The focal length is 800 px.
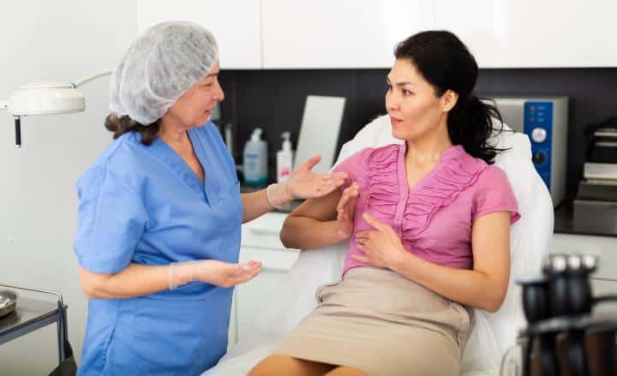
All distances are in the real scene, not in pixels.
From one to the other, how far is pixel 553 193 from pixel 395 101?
96 centimetres

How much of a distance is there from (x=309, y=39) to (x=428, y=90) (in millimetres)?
1031

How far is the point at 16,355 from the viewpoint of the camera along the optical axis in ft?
8.52

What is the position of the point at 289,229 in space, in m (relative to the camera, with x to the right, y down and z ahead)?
(-0.05, 0.10, 1.96)

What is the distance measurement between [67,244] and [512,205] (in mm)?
1630

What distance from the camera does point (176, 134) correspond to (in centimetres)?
175

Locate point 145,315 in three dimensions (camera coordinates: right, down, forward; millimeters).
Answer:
(-341, 267, 1680)

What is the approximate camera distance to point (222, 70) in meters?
3.26

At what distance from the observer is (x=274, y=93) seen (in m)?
3.23

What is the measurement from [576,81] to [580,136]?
0.61 feet

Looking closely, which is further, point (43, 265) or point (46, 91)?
point (43, 265)

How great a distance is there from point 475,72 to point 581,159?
3.46 ft

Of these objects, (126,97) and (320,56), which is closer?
(126,97)

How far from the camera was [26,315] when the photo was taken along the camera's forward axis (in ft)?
6.56

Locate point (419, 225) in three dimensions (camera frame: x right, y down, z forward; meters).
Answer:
(0.24, 0.08, 1.77)

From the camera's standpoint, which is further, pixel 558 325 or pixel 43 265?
pixel 43 265

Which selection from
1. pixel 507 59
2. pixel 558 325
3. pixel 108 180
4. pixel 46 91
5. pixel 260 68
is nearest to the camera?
pixel 558 325

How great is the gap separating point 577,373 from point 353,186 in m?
0.97

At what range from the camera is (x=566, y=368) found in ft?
2.77

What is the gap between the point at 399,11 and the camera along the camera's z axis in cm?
257

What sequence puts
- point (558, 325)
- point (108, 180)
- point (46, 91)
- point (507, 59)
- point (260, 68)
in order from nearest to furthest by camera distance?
point (558, 325), point (108, 180), point (46, 91), point (507, 59), point (260, 68)

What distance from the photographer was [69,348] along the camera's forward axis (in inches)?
81.7

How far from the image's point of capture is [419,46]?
1.78 meters
